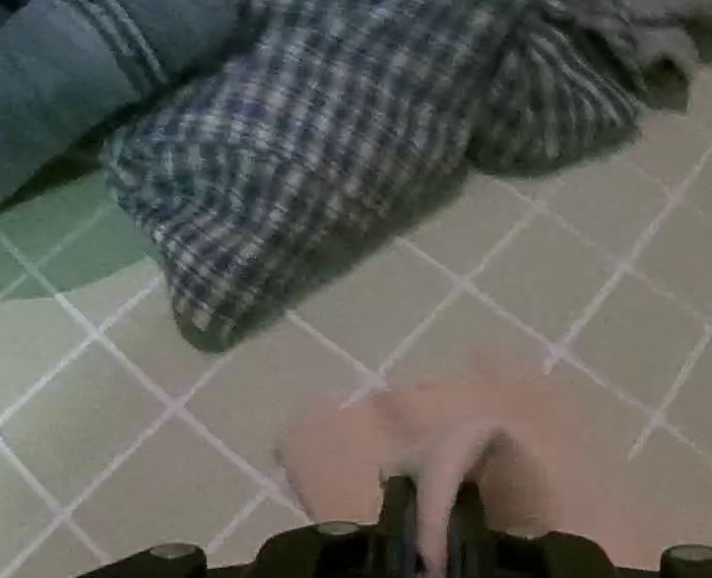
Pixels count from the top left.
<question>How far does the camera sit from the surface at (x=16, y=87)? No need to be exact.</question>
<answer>19 centimetres</answer>
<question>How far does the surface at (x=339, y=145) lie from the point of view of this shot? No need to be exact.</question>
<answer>23 centimetres</answer>
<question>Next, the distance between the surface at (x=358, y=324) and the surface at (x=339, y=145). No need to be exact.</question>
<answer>6 centimetres</answer>
